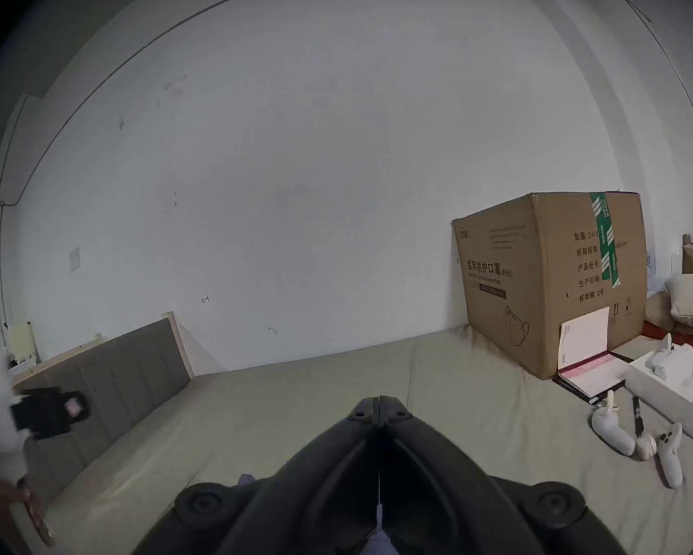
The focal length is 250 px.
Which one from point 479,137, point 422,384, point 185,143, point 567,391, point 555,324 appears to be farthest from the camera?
point 185,143

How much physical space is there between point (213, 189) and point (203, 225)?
187mm

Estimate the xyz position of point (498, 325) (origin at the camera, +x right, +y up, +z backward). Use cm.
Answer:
(53.4, -16.6, -77.0)

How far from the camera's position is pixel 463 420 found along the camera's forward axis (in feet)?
1.528

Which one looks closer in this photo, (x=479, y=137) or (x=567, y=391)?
(x=567, y=391)

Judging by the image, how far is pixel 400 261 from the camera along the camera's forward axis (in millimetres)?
1097

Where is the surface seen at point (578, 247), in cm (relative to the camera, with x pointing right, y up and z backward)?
(58.6, 9.3, -45.6)

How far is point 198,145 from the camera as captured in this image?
43.87 inches

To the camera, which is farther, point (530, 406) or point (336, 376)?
point (336, 376)

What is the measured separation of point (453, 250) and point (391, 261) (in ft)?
0.964

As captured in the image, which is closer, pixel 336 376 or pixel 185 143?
pixel 336 376

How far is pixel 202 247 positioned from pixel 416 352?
3.686ft

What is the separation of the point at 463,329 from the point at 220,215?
1272 mm

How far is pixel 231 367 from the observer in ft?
3.946

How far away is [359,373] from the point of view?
2.817 ft

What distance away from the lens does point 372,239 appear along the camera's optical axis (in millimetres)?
1097

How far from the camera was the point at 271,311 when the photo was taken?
1.158m

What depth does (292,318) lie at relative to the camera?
115.3 cm

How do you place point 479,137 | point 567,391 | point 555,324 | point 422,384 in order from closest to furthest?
point 567,391 → point 555,324 → point 422,384 → point 479,137

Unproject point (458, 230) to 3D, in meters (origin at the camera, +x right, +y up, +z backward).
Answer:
(0.487, 0.214, -1.027)

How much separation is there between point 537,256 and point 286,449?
30.53 inches

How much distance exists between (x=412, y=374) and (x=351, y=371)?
0.802 feet

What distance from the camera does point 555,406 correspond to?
0.382m
